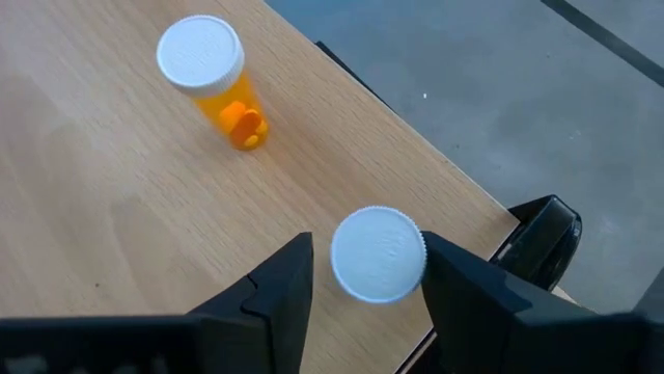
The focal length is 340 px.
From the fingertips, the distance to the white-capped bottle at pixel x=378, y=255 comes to 1.9cm.
